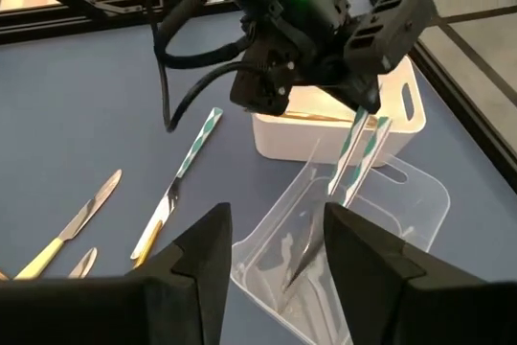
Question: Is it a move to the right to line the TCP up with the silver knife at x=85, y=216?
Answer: nope

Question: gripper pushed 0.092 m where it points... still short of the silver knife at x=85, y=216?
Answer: yep

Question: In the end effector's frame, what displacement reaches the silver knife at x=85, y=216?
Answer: left by 0.201 m, down by 0.120 m, forward by 0.229 m

